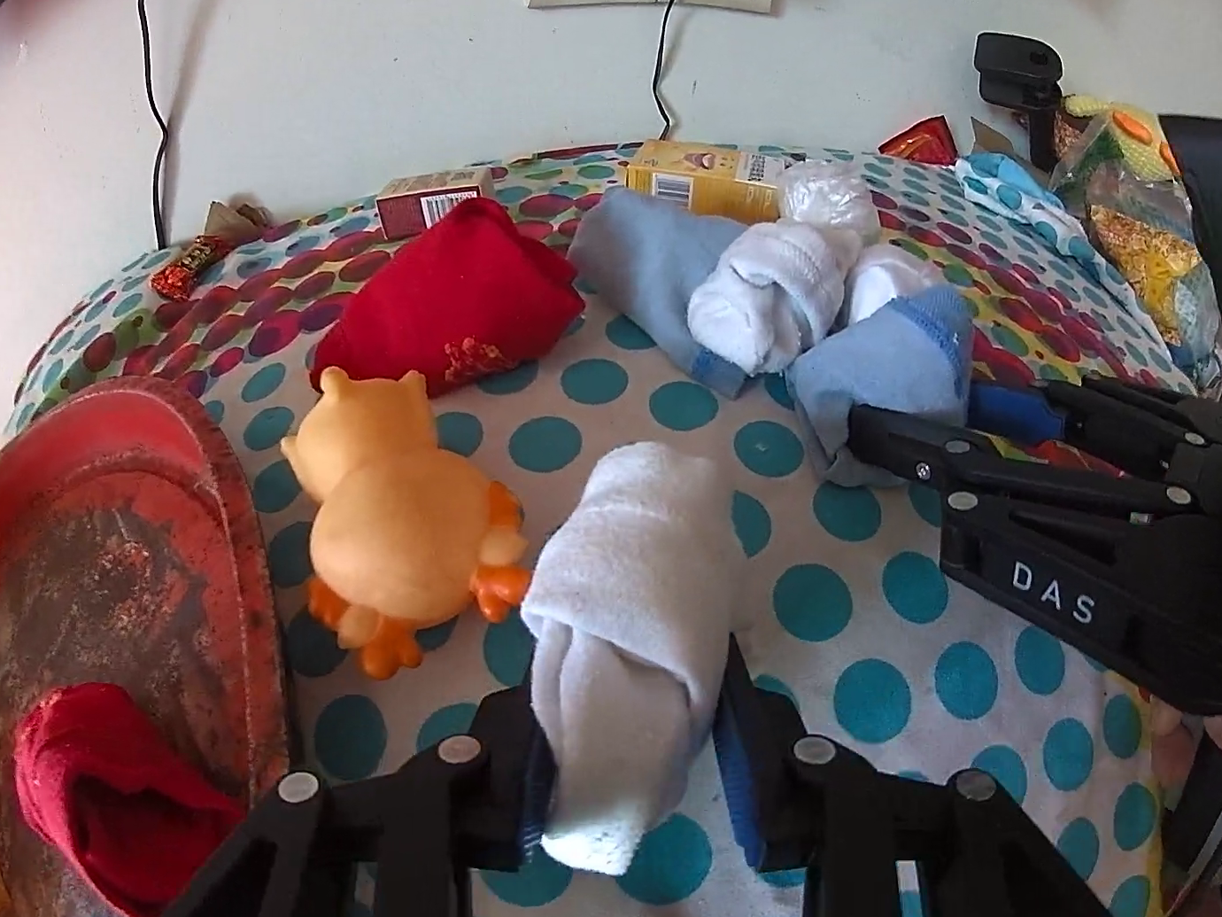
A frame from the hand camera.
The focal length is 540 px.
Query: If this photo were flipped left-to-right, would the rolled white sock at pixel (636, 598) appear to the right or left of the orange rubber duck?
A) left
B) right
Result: A
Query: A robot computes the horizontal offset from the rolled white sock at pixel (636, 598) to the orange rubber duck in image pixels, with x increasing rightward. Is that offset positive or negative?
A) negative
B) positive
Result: A
